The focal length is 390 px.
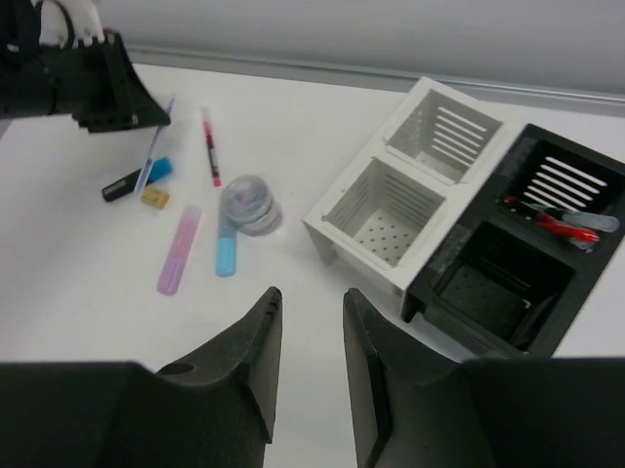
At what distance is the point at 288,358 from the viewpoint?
0.419 meters

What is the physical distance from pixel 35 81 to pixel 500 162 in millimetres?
402

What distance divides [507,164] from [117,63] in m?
0.385

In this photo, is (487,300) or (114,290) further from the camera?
(114,290)

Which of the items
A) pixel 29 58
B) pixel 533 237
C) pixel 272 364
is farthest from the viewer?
pixel 29 58

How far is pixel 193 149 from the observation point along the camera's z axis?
1.815 feet

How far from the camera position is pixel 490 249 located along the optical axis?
0.339 m

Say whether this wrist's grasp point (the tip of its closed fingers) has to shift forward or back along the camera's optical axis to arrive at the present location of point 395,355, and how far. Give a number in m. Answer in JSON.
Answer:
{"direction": "back", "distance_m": 0.067}

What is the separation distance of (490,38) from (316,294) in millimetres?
397

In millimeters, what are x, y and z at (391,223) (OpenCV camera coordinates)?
(82, -15, 429)

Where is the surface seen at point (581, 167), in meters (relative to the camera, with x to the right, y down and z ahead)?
(0.222, -0.059, 0.320)

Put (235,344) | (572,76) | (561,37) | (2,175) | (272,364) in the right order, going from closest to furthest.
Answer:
(235,344) < (272,364) < (561,37) < (572,76) < (2,175)

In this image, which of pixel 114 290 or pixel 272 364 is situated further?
pixel 114 290

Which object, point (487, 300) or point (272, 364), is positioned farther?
point (487, 300)

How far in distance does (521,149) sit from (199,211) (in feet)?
1.248

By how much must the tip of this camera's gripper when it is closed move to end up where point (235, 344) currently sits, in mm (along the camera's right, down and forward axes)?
(-17, 2, -60)

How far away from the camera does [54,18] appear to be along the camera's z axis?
13.77 inches

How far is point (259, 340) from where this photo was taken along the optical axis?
92mm

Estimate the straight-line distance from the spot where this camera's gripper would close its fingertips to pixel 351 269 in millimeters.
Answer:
299

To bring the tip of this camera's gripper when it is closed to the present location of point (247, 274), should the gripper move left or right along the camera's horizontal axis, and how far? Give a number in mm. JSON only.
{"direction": "left", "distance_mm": 82}

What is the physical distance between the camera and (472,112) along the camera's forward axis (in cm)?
34.9

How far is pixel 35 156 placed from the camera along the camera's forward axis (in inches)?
23.90

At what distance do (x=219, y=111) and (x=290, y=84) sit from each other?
0.114 meters

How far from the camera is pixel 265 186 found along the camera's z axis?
44.5 cm

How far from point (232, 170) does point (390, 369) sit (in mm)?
488

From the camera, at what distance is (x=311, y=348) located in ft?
1.373

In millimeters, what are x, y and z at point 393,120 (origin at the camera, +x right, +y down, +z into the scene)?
(71, -109, 359)
